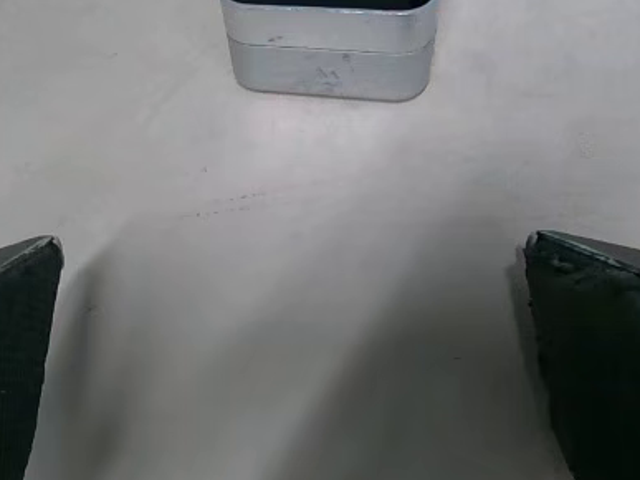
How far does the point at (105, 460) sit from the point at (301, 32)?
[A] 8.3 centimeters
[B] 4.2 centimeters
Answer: [A]
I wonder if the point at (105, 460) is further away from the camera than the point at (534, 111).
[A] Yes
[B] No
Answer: [B]
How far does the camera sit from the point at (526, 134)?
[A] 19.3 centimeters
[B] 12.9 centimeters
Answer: [B]
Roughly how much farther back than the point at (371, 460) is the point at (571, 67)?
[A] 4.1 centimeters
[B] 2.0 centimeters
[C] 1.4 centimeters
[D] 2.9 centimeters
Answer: [A]
